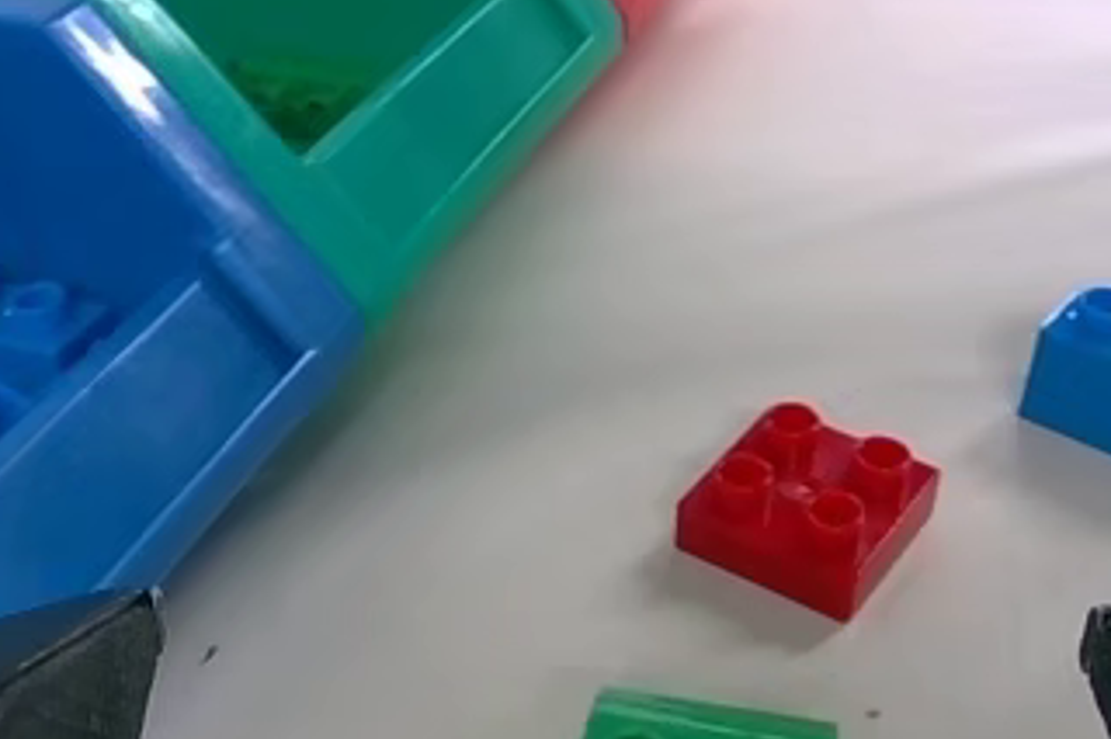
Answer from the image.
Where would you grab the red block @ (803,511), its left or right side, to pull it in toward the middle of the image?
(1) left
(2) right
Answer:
1
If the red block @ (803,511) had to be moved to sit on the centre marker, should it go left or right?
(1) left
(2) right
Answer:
1
